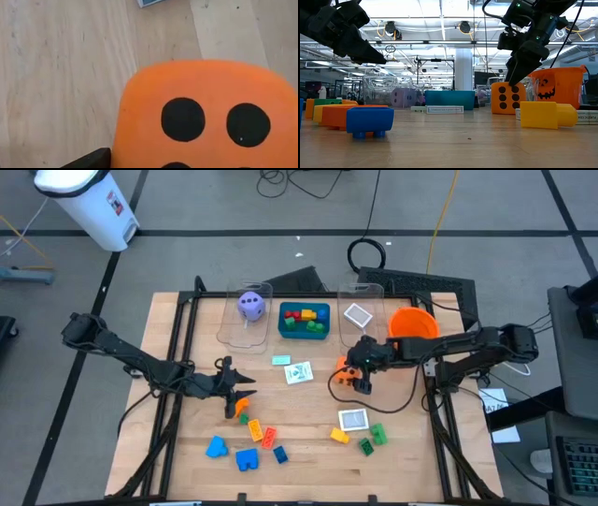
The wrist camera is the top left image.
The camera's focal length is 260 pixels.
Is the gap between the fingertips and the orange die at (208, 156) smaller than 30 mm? Yes.
